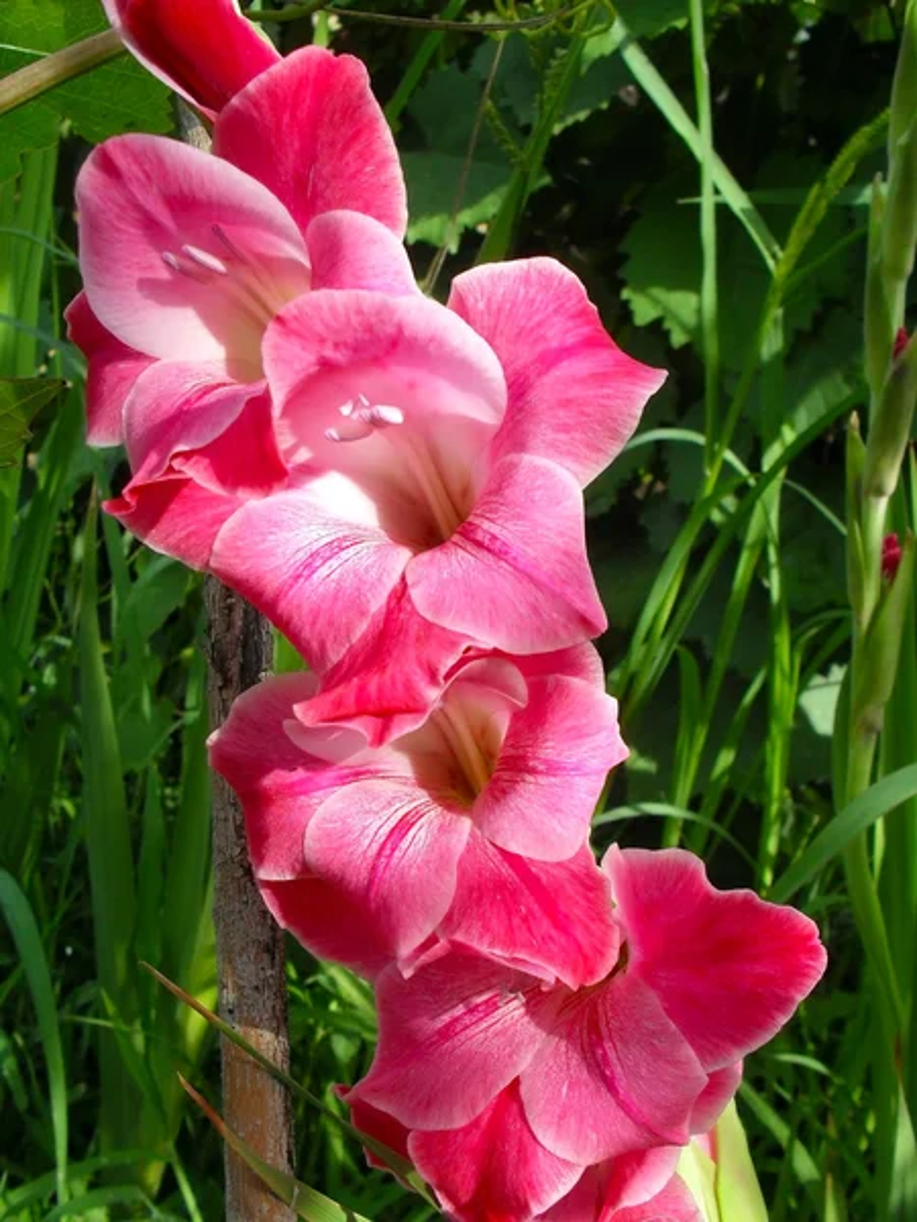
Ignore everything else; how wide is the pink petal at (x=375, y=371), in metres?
0.049m
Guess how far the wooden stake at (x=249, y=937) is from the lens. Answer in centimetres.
56.1cm
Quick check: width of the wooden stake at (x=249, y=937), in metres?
0.015m
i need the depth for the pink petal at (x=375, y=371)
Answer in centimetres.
47.4cm
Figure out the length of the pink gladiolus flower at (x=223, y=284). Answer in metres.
0.108m
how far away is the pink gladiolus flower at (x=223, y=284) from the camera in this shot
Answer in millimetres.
491mm
